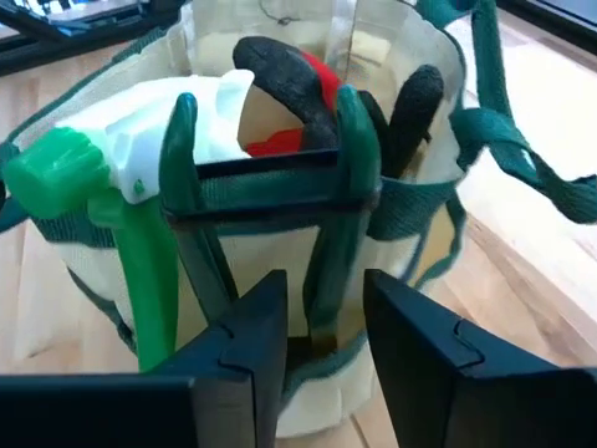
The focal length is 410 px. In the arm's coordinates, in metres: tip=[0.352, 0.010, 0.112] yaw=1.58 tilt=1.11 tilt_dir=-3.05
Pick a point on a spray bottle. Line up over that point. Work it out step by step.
Spray bottle: at (136, 148)
Spot straight below the gripper: (340, 329)
Gap right in the image ≈ -0.039 m
Gap up in the image ≈ 0.012 m
Image right, in the arm's axes = (cos(yaw), sin(yaw)) = (cos(1.58), sin(1.58)) = (-0.009, 1.000)
Image up, in the arm's axes = (-sin(yaw), cos(yaw)) = (-1.000, -0.009)
Move = gap right × image right + gap up × image up = -0.039 × (-0.009, 1.000) + 0.012 × (-1.000, -0.009) = (-0.012, -0.039) m
New position = tip + move = (0.352, 0.010) + (-0.012, -0.039) = (0.340, -0.029) m
Distance to move = √((-0.012)² + (-0.039)²) = 0.041 m
Lined up before the move (within 0.02 m)? 0.041 ≥ 0.02, so no
